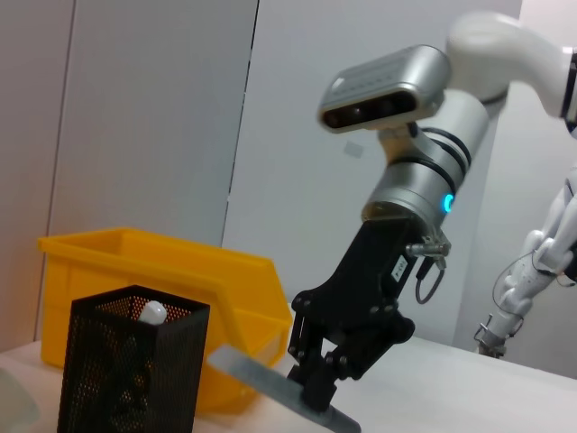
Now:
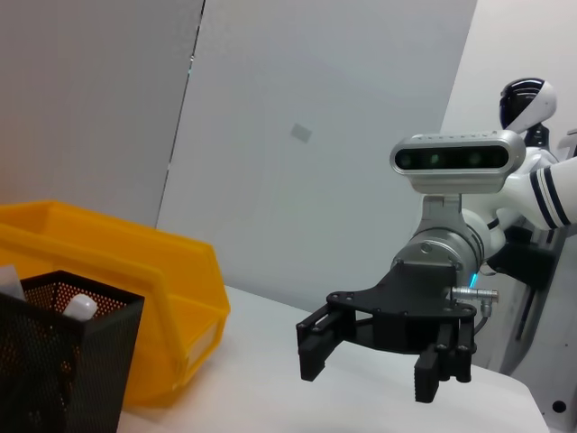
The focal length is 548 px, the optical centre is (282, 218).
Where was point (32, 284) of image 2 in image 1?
[110, 297]
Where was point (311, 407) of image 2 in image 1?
[378, 413]
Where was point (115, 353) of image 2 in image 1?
[186, 357]
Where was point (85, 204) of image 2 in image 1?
[154, 230]
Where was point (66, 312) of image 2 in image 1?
[140, 318]
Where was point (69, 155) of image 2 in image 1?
[138, 185]
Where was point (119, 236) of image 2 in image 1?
[186, 256]
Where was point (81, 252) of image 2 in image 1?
[152, 268]
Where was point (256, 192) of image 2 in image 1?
[314, 210]
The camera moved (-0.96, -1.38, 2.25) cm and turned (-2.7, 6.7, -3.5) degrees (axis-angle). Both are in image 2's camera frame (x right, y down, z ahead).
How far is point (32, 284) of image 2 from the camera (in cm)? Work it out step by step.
Match in image 1: (110, 297)
Lens distortion: small
With the camera's turn undone = (110, 297) rotated by (2.7, -6.7, 3.5) degrees = (34, 261)
Parallax in y = 261 - 284 = -23 px
Pixels from centre = 261 - 218 = 43 px
Depth = (focal length * move down - pixels from centre * move ahead) / parallax = (548 * (-1.38) - 43 * 2.25) / (-23) = (-756.24 - 96.75) / (-23) = -852.99 / (-23) = 37.1 cm
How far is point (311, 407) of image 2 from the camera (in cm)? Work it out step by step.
Match in image 1: (378, 413)
Lens distortion: small
With the camera's turn undone = (378, 413) rotated by (2.7, -6.7, 3.5) degrees = (301, 386)
Parallax in y = 386 - 407 = -21 px
Pixels from centre = 386 - 218 = 168 px
Depth = (focal length * move down - pixels from centre * move ahead) / parallax = (548 * (-1.38) - 168 * 2.25) / (-21) = (-756.24 - 378) / (-21) = -1134.24 / (-21) = 54.0 cm
